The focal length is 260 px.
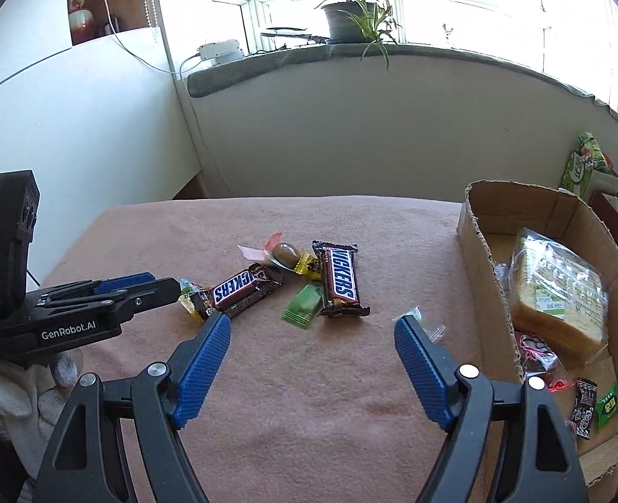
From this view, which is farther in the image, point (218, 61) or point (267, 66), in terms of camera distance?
point (218, 61)

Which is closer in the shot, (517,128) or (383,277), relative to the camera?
(383,277)

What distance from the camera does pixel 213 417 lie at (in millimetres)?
150

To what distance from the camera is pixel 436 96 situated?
48.8 cm

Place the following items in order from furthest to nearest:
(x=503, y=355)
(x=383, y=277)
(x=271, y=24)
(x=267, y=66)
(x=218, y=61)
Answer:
(x=271, y=24), (x=218, y=61), (x=267, y=66), (x=383, y=277), (x=503, y=355)

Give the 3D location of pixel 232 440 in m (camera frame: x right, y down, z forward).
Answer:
(-0.051, 0.127, 0.137)

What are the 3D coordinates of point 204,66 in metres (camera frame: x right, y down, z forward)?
(-0.316, -0.556, 0.597)

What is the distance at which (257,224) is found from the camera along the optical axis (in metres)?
0.30

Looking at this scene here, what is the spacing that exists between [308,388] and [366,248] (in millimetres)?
142

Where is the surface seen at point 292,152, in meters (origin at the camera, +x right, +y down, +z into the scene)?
(-0.045, -0.270, 0.676)

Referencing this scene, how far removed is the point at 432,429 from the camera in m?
0.12

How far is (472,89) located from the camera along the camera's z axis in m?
0.45

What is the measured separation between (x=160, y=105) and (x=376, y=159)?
614 millimetres

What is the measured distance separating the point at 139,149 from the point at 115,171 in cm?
9.6

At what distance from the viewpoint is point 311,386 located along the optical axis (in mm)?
163

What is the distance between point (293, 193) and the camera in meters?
0.77

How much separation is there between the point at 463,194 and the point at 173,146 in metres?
0.85

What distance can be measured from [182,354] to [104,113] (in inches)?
23.96

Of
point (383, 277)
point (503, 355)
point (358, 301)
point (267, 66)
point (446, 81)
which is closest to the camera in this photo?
point (503, 355)

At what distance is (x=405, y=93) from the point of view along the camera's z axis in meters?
0.50

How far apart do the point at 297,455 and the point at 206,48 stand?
85.5 cm

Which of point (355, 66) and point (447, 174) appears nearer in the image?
point (355, 66)

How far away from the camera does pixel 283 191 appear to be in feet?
2.53
